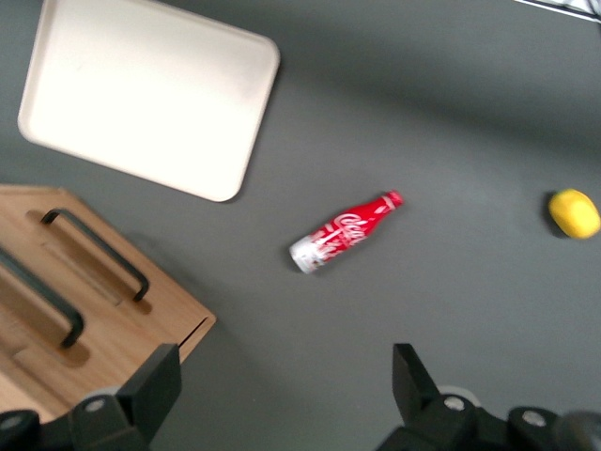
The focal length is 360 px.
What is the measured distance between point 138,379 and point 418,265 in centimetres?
54.6

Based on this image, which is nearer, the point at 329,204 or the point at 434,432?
the point at 434,432

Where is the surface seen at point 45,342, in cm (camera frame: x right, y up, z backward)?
(-23.6, -10.6, -32.6)

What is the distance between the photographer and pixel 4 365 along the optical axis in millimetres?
283

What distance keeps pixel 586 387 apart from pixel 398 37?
668mm

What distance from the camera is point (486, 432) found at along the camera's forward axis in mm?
91

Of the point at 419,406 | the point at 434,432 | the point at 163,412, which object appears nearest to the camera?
the point at 434,432

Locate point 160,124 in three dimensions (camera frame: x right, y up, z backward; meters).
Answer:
(-0.238, 0.167, -0.593)

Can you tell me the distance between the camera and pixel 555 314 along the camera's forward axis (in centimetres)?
60.5

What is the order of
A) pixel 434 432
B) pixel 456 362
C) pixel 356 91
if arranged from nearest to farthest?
pixel 434 432 → pixel 356 91 → pixel 456 362

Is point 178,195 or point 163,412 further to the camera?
point 178,195

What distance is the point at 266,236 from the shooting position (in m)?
0.607

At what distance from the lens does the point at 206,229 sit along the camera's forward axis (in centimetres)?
60.9

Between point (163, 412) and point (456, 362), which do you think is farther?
point (456, 362)

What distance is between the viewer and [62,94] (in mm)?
592

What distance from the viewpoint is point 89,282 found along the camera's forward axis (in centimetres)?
45.2

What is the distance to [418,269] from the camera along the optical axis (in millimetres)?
604

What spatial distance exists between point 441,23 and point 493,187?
0.895 ft

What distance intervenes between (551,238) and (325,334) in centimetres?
40.9

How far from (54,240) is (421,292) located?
0.549m

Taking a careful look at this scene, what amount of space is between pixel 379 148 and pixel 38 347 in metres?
0.505

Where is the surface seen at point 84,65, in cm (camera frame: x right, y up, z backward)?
(-36.2, 26.3, -58.7)

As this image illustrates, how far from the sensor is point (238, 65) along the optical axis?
1.901 ft
